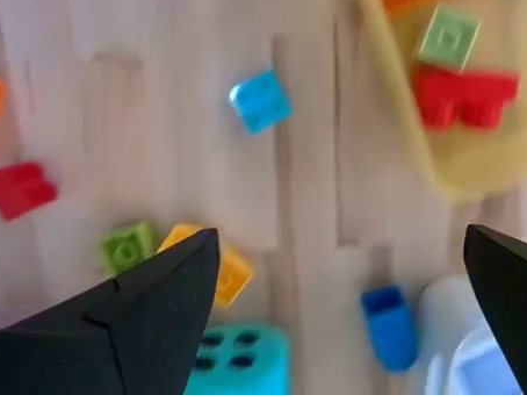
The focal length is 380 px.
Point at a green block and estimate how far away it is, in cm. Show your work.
Pixel: (449, 38)
Endpoints: (439, 66), (458, 16)
Apparent size = √((458 − 439)² + (66 − 16)²) = 53 px
Real size ≈ 3.4 cm
Depth = focal length × real size ÷ apparent size = 380 × 3.4 ÷ 53 = 24.4 cm
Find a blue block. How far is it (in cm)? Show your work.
Pixel: (259, 99)
Endpoints: (249, 80), (271, 125)
Apparent size = √((271 − 249)² + (125 − 80)²) = 50 px
Real size ≈ 3.2 cm
Depth = focal length × real size ÷ apparent size = 380 × 3.2 ÷ 50 = 24.3 cm
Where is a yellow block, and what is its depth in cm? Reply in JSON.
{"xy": [236, 268], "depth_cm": 26.8}
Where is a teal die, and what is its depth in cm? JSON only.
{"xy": [240, 367], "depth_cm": 25.2}
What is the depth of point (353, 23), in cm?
26.2
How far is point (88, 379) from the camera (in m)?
0.05
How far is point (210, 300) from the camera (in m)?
0.10
